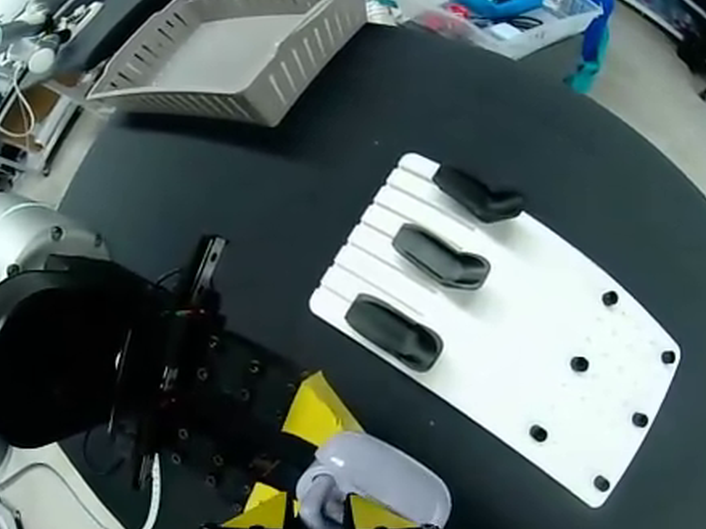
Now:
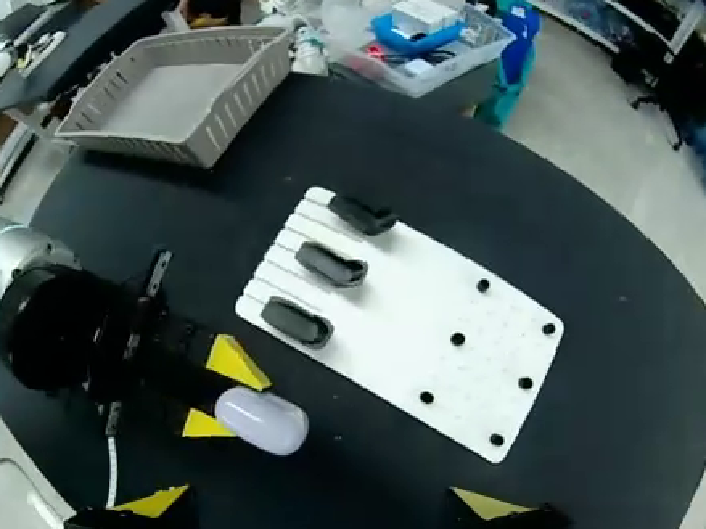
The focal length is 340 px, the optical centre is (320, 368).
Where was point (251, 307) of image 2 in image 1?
[332, 305]
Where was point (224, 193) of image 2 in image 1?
[294, 156]
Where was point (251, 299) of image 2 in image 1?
[332, 294]
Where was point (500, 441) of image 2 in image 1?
[606, 485]
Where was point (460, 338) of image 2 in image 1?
[582, 363]
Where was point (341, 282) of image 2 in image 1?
[450, 280]
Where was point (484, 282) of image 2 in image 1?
[612, 294]
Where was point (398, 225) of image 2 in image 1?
[521, 214]
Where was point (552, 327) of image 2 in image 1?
[672, 355]
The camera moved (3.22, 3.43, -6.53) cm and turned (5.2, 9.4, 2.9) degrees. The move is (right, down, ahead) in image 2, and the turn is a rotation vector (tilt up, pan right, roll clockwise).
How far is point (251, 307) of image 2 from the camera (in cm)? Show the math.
Same point in image 1: (332, 305)
Lens distortion: small
Corrected for the turn = (332, 305) rotated by (-5.2, -9.4, -2.9) degrees = (274, 337)
Disparity in y = 337 - 307 = 30 px
Pixels from centre = 337 - 368 = -31 px
Depth = (focal length * move down - pixels from centre * move ahead) / disparity = (340 * 3.43 - (-31) * (-6.53)) / 30 = (1166.2 - 202.43) / 30 = 963.77 / 30 = 32.1 cm
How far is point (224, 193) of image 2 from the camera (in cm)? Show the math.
Same point in image 1: (294, 156)
Lens distortion: too large to triangulate
Estimated depth: about 34.6 cm
